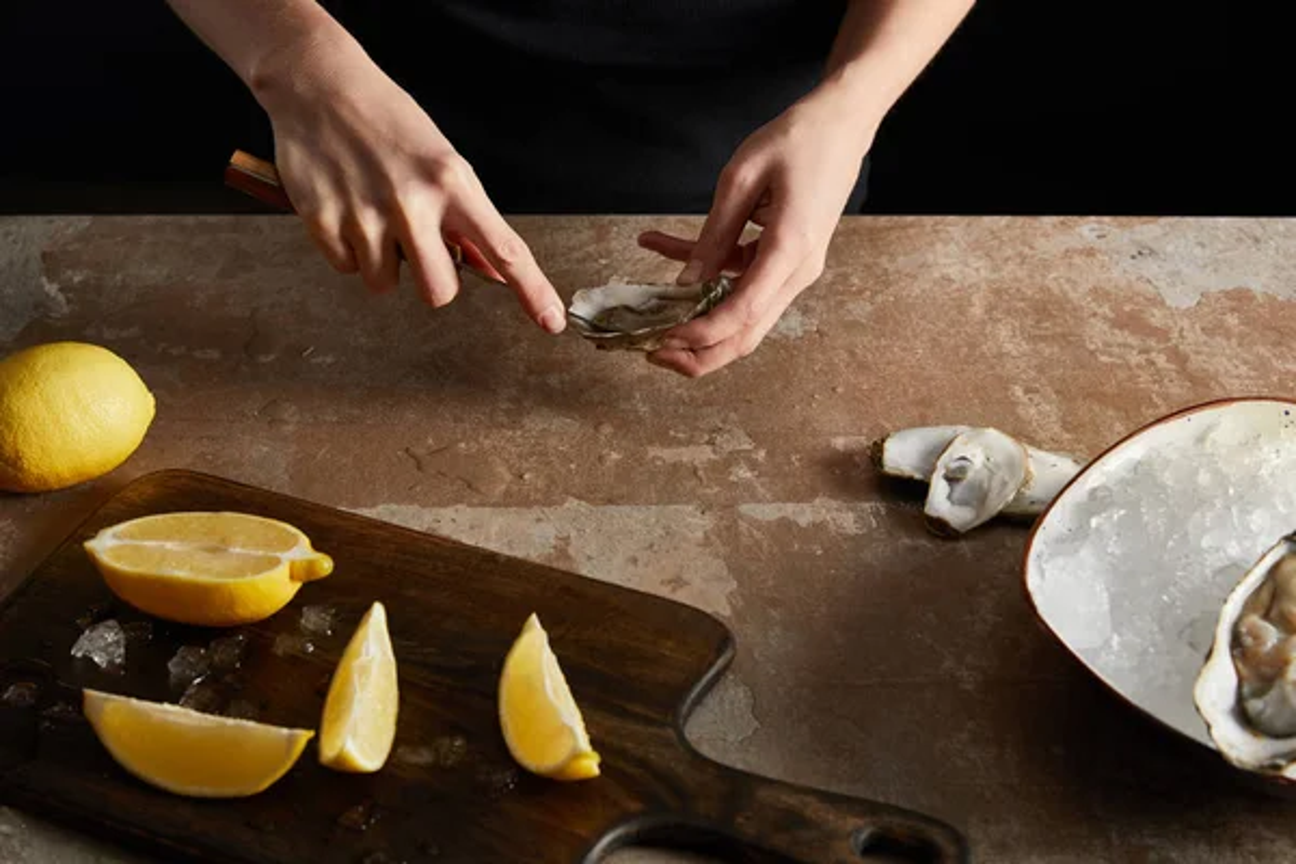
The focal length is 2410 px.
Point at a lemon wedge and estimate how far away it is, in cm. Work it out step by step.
Location: (206, 564)
Opposite edges: (91, 558), (331, 571)
Span in the image = √((331 - 91)² + (571 - 558)²) = 240 px
Physical span ≈ 9.3 cm
Depth = focal length · physical span / span in the image = 2410 · 9.3 / 240 = 93.4 cm
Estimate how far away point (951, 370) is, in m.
1.078
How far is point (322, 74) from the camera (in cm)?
102.3
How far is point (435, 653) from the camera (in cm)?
93.4
